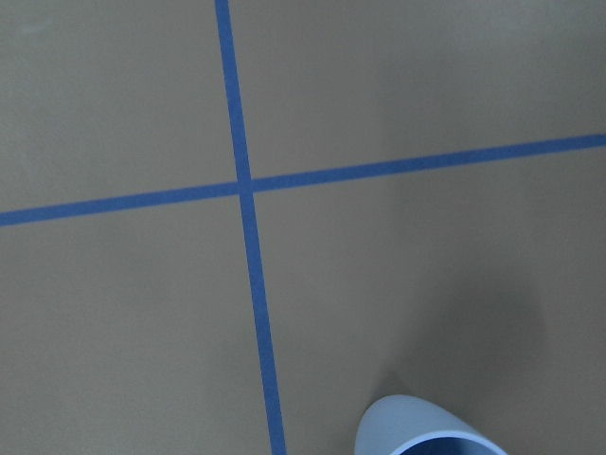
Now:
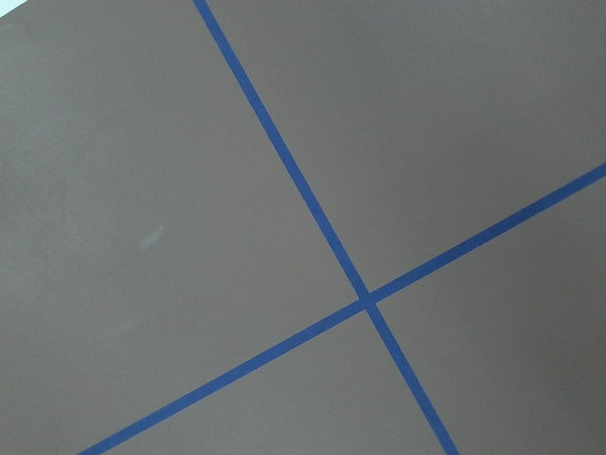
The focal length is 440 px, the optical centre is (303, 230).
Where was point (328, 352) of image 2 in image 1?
[177, 227]
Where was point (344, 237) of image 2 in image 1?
[248, 107]
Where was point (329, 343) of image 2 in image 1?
[183, 219]
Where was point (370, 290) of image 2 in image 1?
[252, 177]
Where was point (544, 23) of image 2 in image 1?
out of view
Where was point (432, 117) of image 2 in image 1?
[396, 17]
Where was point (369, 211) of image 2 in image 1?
[287, 91]
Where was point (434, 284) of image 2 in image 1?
[326, 198]
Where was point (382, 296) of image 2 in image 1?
[263, 188]
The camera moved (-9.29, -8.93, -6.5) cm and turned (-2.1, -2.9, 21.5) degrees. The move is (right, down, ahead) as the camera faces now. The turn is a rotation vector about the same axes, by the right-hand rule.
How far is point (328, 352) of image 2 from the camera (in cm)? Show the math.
In image 1: (177, 227)
Lens distortion: small
Without the rotation = (177, 227) rotated by (2.1, 2.9, -21.5) degrees = (205, 253)
Parallax in x = 205 - 328 = -123 px
Pixels from centre = 205 - 303 = -98 px
Depth = (focal length · move right - pixels from centre · move ahead) / parallax = (440 · (-9.29) - (-98) · (-6.5)) / (-123) = (-4087.6 - 637) / (-123) = -4724.6 / (-123) = 38.4 cm
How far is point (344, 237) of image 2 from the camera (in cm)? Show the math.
In image 1: (248, 107)
Lens distortion: small
Without the rotation = (248, 107) rotated by (2.1, 2.9, -21.5) degrees = (225, 116)
Parallax in y = 116 - 237 = -121 px
Pixels from centre = 116 - 230 = -114 px
Depth = (focal length · move down - pixels from centre · move ahead) / parallax = (440 · (-8.93) - (-114) · (-6.5)) / (-121) = (-3929.2 - 741) / (-121) = -4670.2 / (-121) = 38.6 cm
